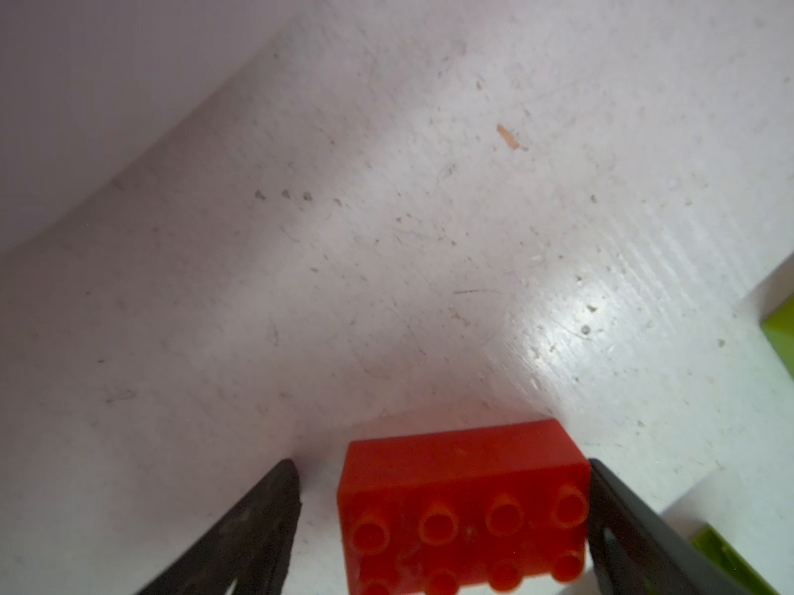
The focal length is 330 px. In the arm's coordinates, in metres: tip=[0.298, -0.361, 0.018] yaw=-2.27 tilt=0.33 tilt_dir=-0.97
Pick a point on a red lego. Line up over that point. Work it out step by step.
Red lego: at (464, 506)
Where the gripper would land: (437, 484)
Gap right in the image: about 0.005 m
Gap up in the image: about 0.005 m, after correcting for the viewing angle (in raw pixels, the point is below the landing spot)
Image right, in the arm's axes = (cos(yaw), sin(yaw)) = (cos(-2.27), sin(-2.27)) = (-0.644, -0.765)
Image up, in the arm's axes = (-sin(yaw), cos(yaw)) = (0.765, -0.644)
Move = gap right * image right + gap up * image up = 0.005 * (-0.644, -0.765) + 0.005 * (0.765, -0.644) = (0.001, -0.007) m
New position = tip + move = (0.298, -0.361) + (0.001, -0.007) = (0.299, -0.368) m
Distance to move = sqrt(0.001^2 + (-0.007)^2) = 0.007 m
Lined up already (within 0.02 m)? 0.007 < 0.02, so yes
